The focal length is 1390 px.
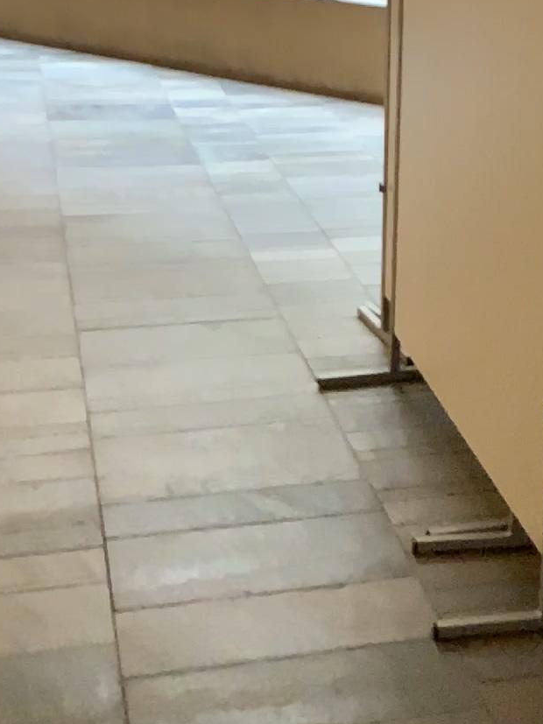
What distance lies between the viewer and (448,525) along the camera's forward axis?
2944 mm

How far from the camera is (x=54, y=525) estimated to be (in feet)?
9.86

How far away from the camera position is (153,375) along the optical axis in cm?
374

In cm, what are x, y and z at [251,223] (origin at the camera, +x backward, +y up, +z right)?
(-502, 50, -7)

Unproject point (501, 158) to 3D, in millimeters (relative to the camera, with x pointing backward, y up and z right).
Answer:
(-2603, 386, 434)

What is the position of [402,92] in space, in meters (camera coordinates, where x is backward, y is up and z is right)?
(-3.29, 0.64, 0.31)

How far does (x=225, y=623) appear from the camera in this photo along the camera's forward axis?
2.64 m

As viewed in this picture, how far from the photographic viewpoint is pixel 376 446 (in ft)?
10.9

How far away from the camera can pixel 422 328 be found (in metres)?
3.31

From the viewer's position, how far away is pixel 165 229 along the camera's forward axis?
495cm

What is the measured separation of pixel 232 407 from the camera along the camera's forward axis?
354 centimetres

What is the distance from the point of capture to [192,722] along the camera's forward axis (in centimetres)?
236
